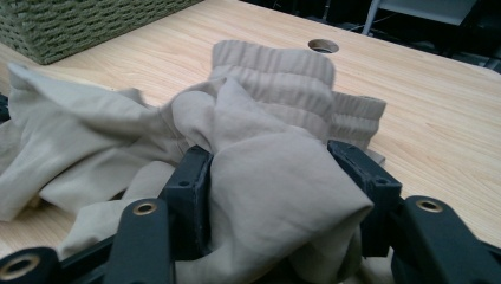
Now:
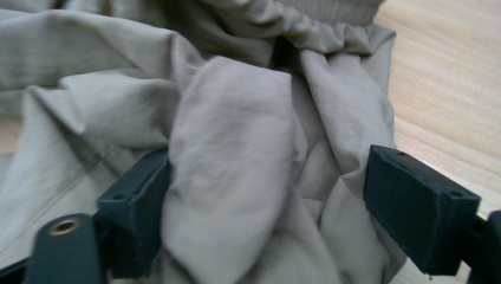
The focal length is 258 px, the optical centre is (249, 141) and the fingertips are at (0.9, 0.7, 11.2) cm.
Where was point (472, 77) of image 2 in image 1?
[429, 190]
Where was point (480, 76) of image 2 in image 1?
[434, 190]
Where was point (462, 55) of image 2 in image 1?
[421, 172]
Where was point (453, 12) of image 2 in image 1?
[412, 134]
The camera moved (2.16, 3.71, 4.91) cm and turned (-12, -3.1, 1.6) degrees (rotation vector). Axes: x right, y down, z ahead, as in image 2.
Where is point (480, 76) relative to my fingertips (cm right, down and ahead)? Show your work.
Match in image 1: (434, 190)
Lens distortion: small
With the camera's turn undone = (434, 190) rotated by (12, 3.1, -1.6) degrees = (453, 131)
Disparity in y = 131 - 76 = 55 px
Pixels from centre = 131 - 141 = -10 px
Depth = (focal length * move down - pixels from centre * move ahead) / disparity = (258 * 3.71 - (-10) * 4.91) / 55 = (957.18 - (-49.1)) / 55 = 1006.28 / 55 = 18.3 cm
Right of the camera = (x - centre x) * depth / focal length = (480 - 249) * 18.3 / 258 = 16.4 cm
Down from the camera = (y - centre y) * depth / focal length = (76 - 141) * 18.3 / 258 = -4.6 cm
Offset = (right, down, depth) - fingertips = (16.4, -4.6, 18.3) - (0.9, 0.7, 11.2) = (15.5, -5.3, 7.1) cm
Would the fingertips close on that exact spot? no
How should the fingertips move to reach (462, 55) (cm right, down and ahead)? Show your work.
Match in image 1: (421, 172)
Lens distortion: small
With the camera's turn undone = (421, 172) rotated by (12, 3.1, -1.6) degrees = (442, 113)
Disparity in y = 113 - 55 = 58 px
Pixels from centre = 113 - 141 = -28 px
Depth = (focal length * move down - pixels from centre * move ahead) / disparity = (258 * 3.71 - (-28) * 4.91) / 58 = (957.18 - (-137.48)) / 58 = 1094.66 / 58 = 18.9 cm
Right of the camera ~ 15.8 cm
Down from the camera ~ -6.4 cm
Offset = (right, down, depth) - fingertips = (15.8, -6.4, 18.9) - (0.9, 0.7, 11.2) = (14.9, -7.1, 7.7) cm
Would the fingertips close on that exact spot? no
